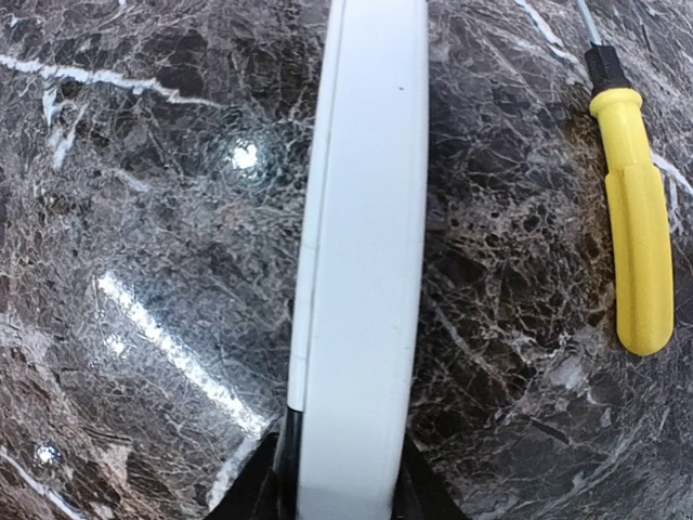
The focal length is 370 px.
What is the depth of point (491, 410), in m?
0.10
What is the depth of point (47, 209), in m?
0.11
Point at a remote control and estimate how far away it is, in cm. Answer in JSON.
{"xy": [363, 272], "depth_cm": 7.1}
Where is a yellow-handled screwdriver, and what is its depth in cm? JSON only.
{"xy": [639, 249], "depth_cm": 8.1}
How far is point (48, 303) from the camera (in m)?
0.11
